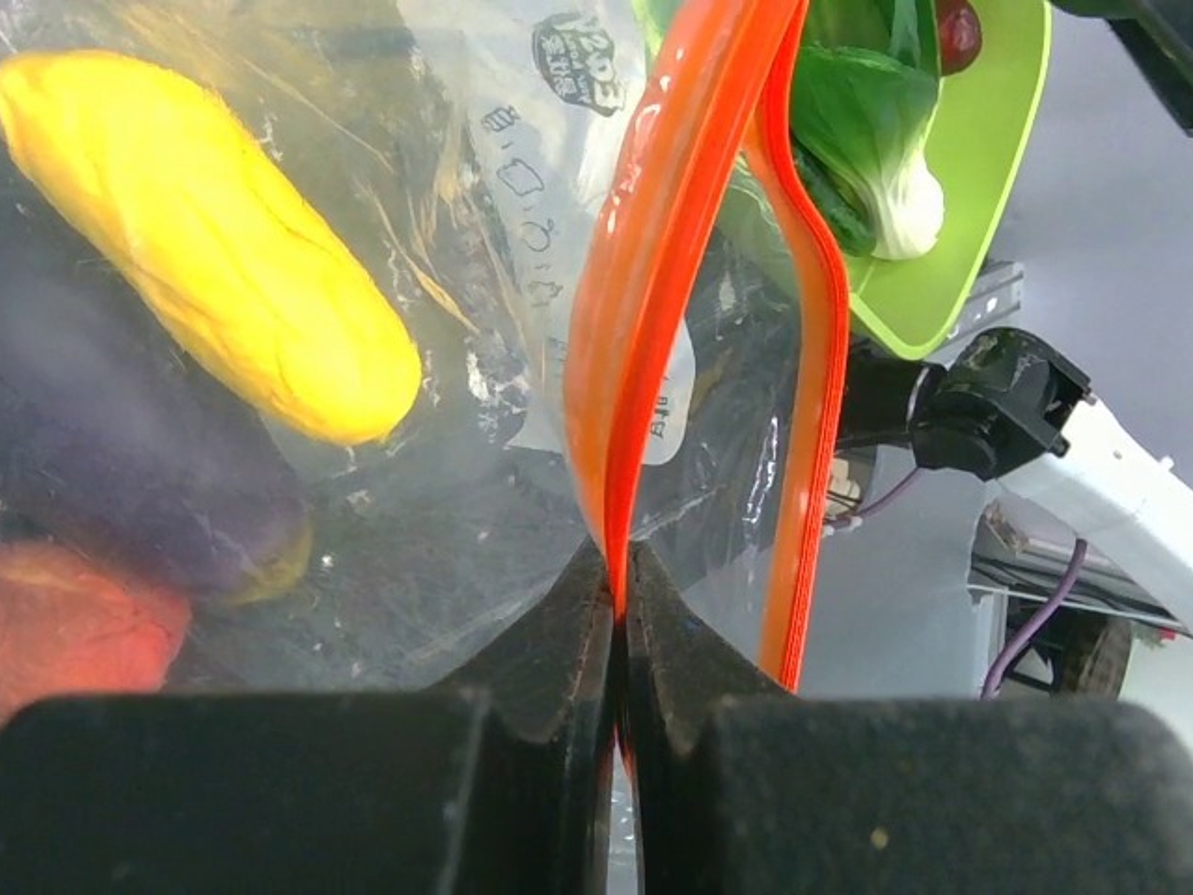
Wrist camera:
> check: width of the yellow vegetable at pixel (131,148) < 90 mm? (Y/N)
Y
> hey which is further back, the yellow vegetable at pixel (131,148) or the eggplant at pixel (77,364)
the eggplant
